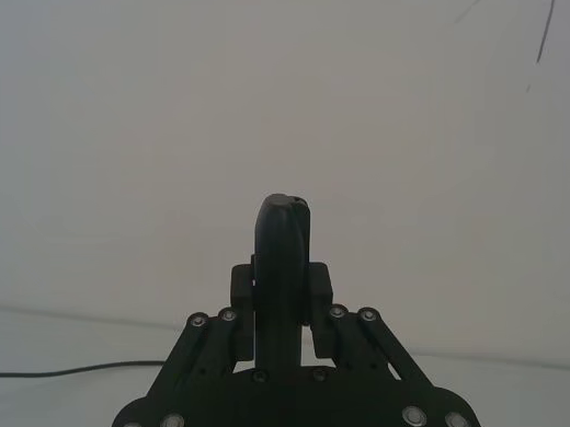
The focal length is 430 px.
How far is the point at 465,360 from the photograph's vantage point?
1.593 ft

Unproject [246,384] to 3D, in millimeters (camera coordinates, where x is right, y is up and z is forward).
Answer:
(-10, -44, 111)

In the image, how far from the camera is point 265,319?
0.157m

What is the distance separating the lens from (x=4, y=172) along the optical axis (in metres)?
0.547

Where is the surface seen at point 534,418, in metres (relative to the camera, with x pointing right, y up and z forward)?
(0.225, -0.186, 0.405)

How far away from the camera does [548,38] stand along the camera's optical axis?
39.5cm

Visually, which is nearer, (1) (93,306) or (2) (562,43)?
(2) (562,43)

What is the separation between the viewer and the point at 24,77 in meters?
0.494

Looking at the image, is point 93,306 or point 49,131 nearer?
point 49,131

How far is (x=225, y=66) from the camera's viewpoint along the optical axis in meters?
0.448

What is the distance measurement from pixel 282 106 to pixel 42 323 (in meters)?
0.433

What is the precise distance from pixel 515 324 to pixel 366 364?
1.405 ft

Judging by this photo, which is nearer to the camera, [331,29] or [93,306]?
[331,29]

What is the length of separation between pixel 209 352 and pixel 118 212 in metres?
0.447

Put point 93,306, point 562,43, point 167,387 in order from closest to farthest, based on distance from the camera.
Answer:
1. point 167,387
2. point 562,43
3. point 93,306

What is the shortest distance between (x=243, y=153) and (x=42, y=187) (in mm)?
282

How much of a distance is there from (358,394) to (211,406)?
0.037 metres

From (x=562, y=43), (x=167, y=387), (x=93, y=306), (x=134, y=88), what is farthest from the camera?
(x=93, y=306)

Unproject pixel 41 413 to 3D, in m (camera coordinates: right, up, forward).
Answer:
(-0.227, -0.187, 0.393)

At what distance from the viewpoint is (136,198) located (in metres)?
0.524

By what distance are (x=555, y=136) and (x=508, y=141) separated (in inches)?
1.62

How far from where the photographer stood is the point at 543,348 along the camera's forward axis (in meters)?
0.484

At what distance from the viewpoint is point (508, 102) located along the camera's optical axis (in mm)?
417
